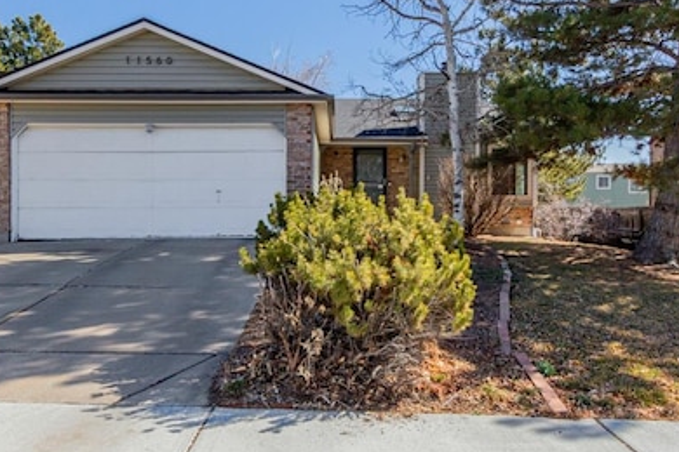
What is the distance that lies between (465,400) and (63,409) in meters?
2.89

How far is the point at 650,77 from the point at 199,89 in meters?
8.23

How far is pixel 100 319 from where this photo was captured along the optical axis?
591 centimetres

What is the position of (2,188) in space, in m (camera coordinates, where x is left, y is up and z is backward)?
(6.57, 0.74, -10.70)

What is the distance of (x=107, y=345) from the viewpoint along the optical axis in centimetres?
518

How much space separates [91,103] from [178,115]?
1656 millimetres

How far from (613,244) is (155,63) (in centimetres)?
1350

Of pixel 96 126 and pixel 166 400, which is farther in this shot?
pixel 96 126

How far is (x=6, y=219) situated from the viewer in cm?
1071

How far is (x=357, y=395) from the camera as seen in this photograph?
161 inches

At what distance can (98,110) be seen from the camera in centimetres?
1080

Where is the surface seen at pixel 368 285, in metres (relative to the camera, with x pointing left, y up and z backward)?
(-0.20, -0.41, -3.84)

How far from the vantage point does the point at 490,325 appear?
18.9ft

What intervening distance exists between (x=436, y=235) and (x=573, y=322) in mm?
2468

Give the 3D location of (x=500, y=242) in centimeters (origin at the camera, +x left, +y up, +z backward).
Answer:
(-378, -38, -1295)

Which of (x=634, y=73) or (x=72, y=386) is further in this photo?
(x=634, y=73)

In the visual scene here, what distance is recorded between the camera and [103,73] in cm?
1120

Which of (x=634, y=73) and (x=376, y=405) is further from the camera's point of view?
(x=634, y=73)

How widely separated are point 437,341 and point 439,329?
2.91ft

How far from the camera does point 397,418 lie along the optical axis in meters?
3.86

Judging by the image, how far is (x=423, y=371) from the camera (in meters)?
4.49

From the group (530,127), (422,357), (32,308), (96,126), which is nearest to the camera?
(422,357)

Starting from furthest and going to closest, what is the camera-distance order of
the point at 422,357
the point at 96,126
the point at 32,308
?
1. the point at 96,126
2. the point at 32,308
3. the point at 422,357
